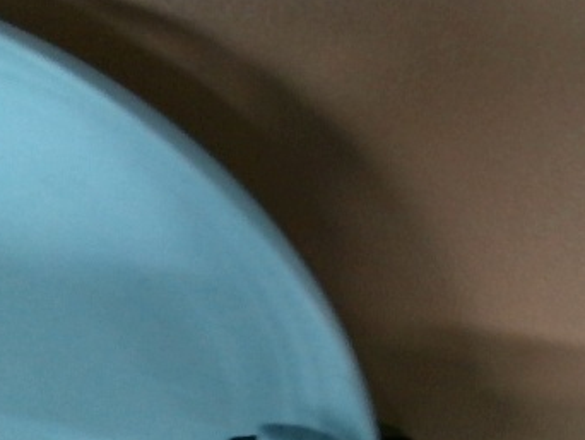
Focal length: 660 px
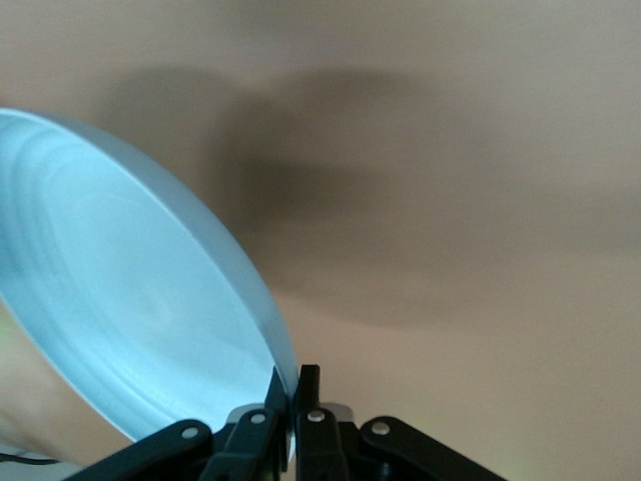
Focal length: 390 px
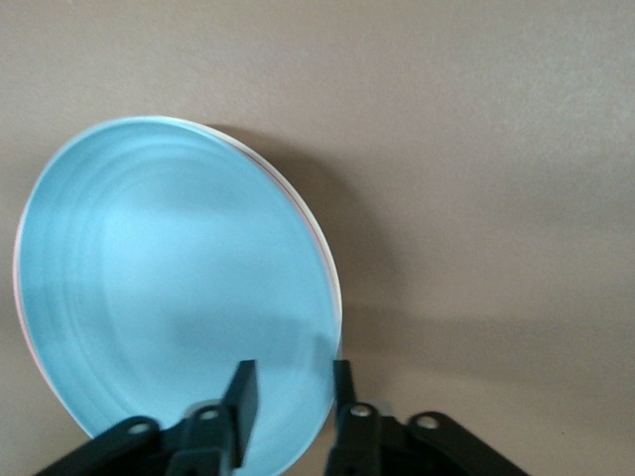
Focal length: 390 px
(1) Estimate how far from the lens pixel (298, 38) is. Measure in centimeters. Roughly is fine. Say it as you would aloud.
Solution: Nineteen centimetres
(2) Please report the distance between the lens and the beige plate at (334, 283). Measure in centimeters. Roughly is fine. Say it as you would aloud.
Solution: Nineteen centimetres
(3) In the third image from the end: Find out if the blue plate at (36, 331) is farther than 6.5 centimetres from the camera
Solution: Yep
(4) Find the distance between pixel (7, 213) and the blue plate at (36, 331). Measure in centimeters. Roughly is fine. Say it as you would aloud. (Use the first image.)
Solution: Three centimetres
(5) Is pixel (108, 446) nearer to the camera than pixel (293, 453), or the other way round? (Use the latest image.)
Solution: Pixel (108, 446)
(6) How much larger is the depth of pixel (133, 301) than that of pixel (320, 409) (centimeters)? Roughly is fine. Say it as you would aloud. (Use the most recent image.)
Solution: Four centimetres
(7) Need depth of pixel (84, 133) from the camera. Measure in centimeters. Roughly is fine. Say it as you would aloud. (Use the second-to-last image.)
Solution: Twelve centimetres
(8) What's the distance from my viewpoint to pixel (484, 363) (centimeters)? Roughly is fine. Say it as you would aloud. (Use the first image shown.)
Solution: Thirteen centimetres
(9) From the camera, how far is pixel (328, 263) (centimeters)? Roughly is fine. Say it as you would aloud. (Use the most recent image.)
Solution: Nineteen centimetres
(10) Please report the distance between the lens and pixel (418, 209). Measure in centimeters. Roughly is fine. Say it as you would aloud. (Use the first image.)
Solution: Twelve centimetres
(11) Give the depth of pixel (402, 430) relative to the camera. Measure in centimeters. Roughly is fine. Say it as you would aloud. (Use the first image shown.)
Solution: Fifteen centimetres
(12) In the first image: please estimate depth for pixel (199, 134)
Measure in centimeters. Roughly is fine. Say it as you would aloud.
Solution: Thirteen centimetres
